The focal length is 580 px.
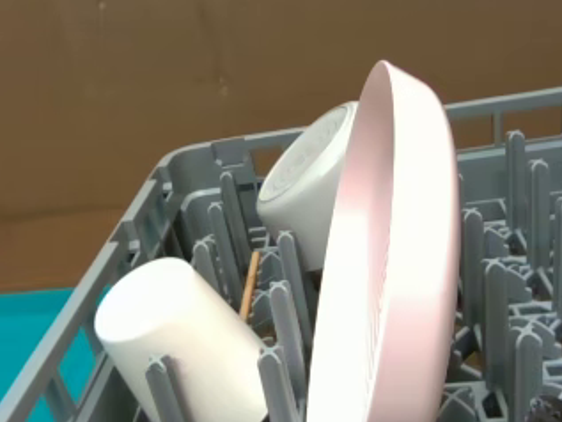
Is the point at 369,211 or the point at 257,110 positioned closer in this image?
the point at 369,211

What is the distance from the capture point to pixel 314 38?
56.7cm

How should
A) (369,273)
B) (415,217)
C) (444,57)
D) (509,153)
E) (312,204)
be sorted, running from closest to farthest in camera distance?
(415,217) < (369,273) < (312,204) < (509,153) < (444,57)

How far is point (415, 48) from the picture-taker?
1.837ft

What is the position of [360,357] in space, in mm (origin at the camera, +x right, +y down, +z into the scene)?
(37, 69, 274)

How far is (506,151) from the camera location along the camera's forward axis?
44.7 centimetres

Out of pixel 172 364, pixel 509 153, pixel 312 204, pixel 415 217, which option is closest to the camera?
pixel 415 217

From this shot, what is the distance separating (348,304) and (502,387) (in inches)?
3.63

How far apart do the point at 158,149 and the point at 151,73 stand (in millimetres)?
87

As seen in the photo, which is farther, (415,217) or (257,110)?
(257,110)

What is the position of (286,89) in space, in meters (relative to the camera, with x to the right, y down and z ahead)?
(0.004, -0.125, 0.594)

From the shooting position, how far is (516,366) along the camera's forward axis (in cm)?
26.3

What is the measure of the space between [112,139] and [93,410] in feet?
1.357

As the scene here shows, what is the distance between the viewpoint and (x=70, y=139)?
2.133 feet

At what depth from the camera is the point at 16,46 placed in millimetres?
604

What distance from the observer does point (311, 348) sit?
1.131ft

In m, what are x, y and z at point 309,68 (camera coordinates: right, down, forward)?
(0.027, -0.143, 0.581)

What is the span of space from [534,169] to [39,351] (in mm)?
305

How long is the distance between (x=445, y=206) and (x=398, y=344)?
37 millimetres

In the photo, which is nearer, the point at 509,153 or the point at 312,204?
the point at 312,204

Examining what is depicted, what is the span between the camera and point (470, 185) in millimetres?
471

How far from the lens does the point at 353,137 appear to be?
0.277 m

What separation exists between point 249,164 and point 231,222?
5.4 centimetres
